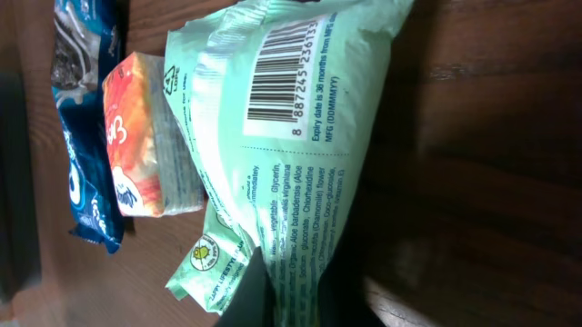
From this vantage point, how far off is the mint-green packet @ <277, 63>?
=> About 0.07 meters
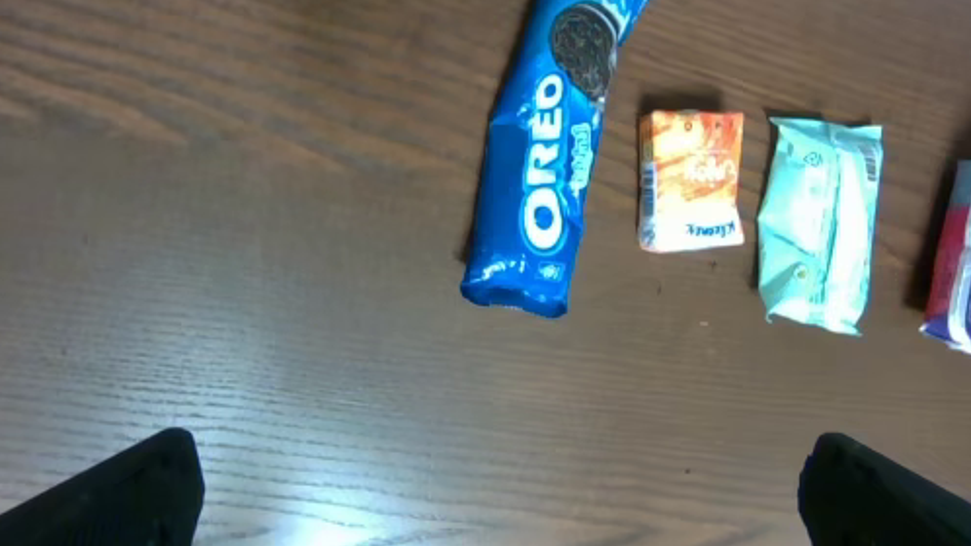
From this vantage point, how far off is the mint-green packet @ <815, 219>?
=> About 0.36 meters
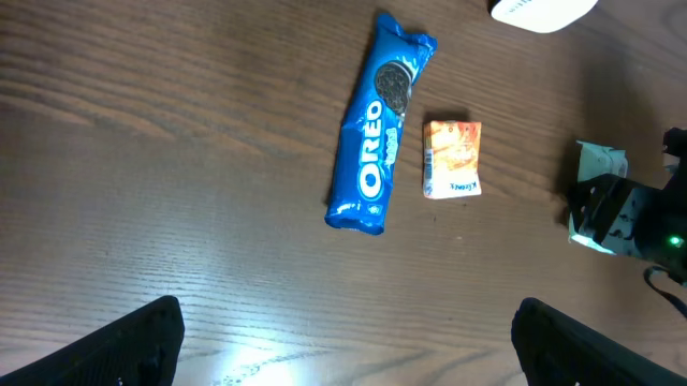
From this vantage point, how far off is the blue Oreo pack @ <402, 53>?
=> About 0.31 meters
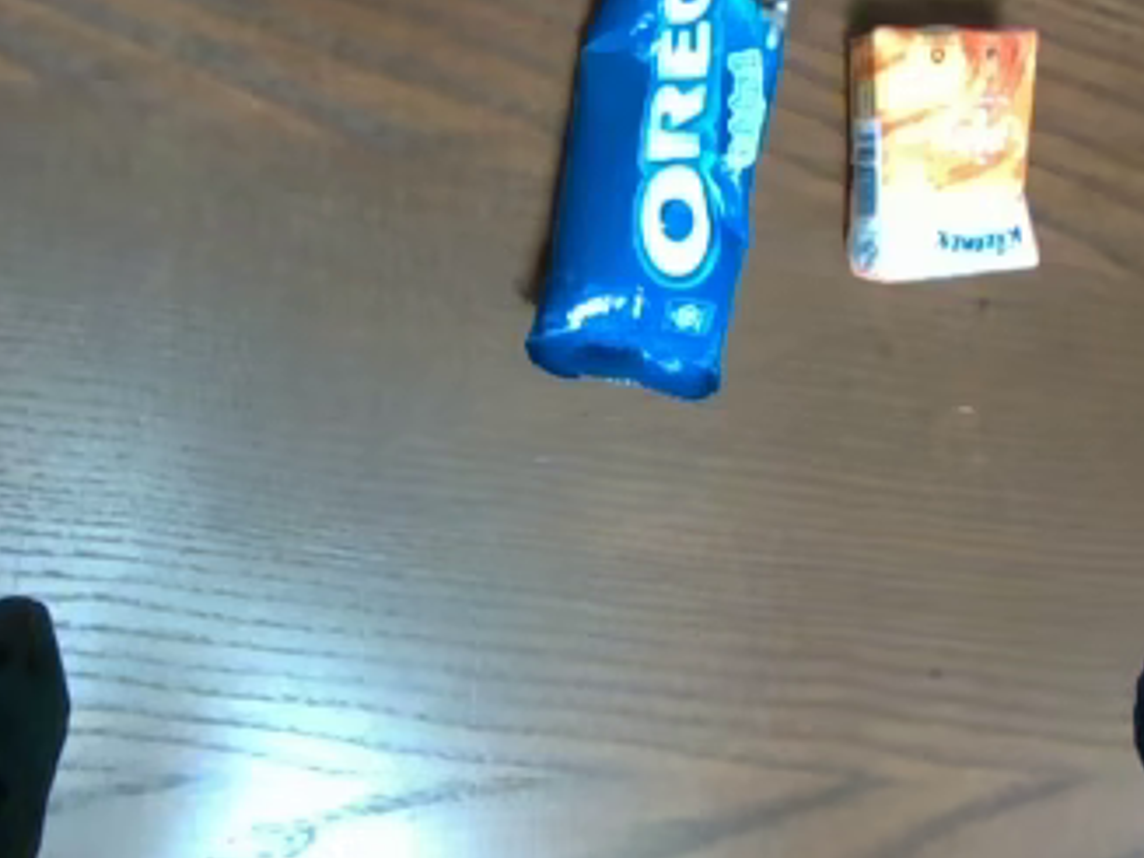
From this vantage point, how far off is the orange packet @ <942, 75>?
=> About 0.33 meters
